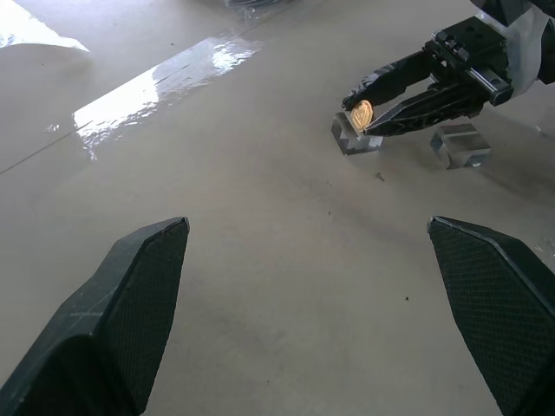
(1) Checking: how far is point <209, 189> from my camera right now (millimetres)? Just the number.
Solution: 238
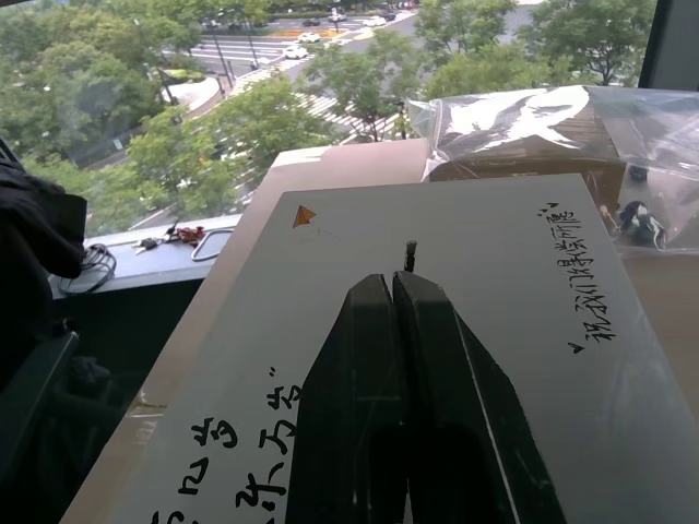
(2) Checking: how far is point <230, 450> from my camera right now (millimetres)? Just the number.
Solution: 94
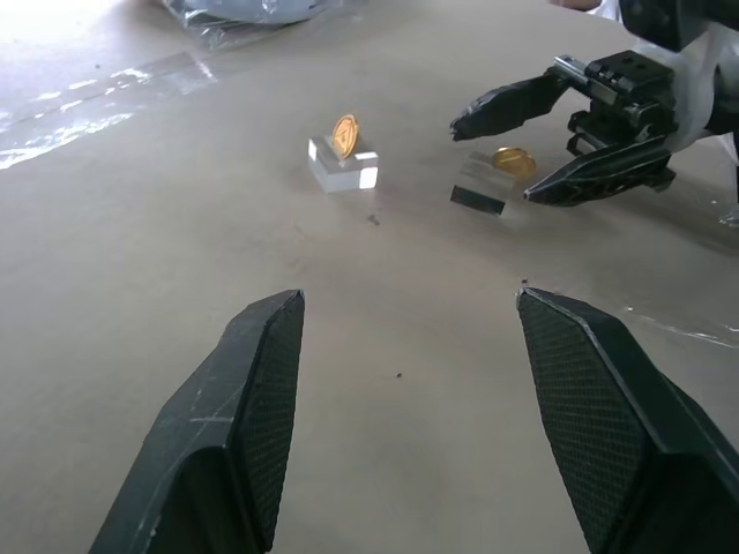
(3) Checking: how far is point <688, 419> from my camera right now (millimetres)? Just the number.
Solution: 61
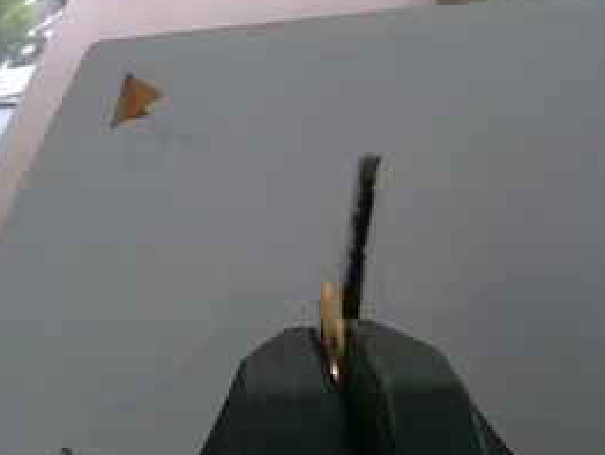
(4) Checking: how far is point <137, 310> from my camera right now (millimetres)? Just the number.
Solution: 131
